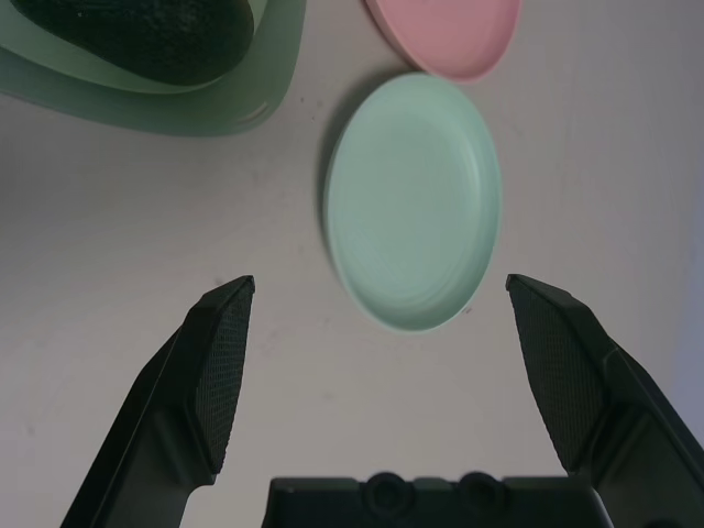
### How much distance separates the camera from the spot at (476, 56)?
34.8 cm

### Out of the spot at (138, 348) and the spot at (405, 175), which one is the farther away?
The spot at (405, 175)

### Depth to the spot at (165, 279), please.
24.7 cm

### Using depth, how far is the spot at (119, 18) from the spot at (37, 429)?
20.2 cm

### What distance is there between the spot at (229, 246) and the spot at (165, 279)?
4.1 cm

